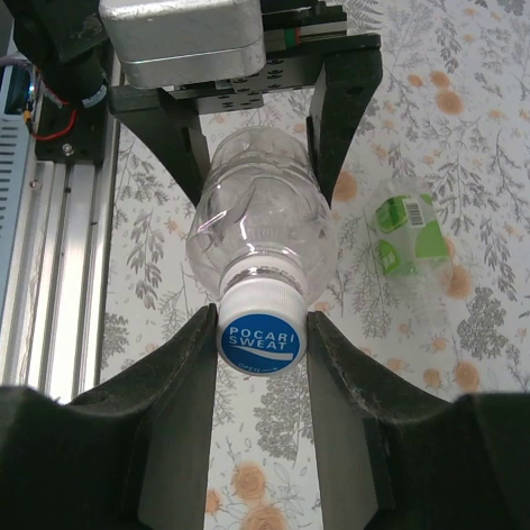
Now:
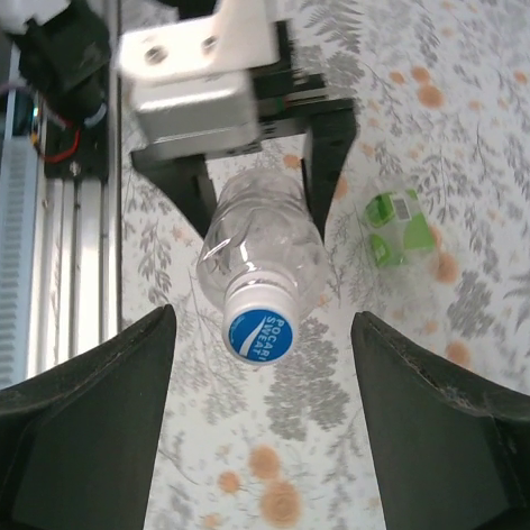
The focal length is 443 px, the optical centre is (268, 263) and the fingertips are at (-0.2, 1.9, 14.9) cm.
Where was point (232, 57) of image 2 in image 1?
out of view
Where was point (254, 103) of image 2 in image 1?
[259, 17]
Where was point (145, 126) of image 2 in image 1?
[121, 40]
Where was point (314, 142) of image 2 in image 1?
[328, 88]
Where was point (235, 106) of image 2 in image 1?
[235, 18]
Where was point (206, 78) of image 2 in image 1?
out of view
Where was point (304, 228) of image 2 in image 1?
[312, 200]
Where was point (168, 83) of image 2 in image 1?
out of view
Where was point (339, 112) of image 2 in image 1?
[361, 51]
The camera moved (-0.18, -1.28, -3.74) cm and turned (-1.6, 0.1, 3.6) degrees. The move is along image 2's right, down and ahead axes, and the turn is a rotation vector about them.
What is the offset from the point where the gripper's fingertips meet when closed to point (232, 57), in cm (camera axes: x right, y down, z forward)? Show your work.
In image 1: out of view, so can't triangulate
Depth ~ 14.4 cm
Right of the camera = (x - centre x) * depth / focal length = (232 - 268) * 14.4 / 443 = -1.2 cm
Down from the camera = (y - centre y) * depth / focal length = (57 - 263) * 14.4 / 443 = -6.7 cm
From the fingertips = (right, down, depth) - fingertips = (-1.2, -6.7, 14.4) - (-0.2, 1.9, 14.9) = (-1.0, -8.6, -0.5) cm
Would the fingertips close on that exact spot? no
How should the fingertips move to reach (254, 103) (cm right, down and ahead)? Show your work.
In image 1: (259, 17)
Lens distortion: small
Without the rotation = (259, 17) rotated by (1.6, -0.1, -3.6) degrees = (242, 2)
Disparity in y = 2 - 103 = -101 px
Pixels from centre = 2 - 263 = -261 px
Depth = (focal length * move down - pixels from centre * move ahead) / disparity = (443 * (-1.28) - (-261) * (-3.74)) / (-101) = (-567.04 - 976.14) / (-101) = -1543.18 / (-101) = 15.3 cm
Right of the camera = (x - centre x) * depth / focal length = (254 - 268) * 15.3 / 443 = -0.5 cm
Down from the camera = (y - centre y) * depth / focal length = (103 - 263) * 15.3 / 443 = -5.5 cm
From the fingertips = (right, down, depth) - fingertips = (-0.5, -5.5, 15.3) - (-0.2, 1.9, 14.9) = (-0.3, -7.4, 0.4) cm
Would the fingertips close on that exact spot? no
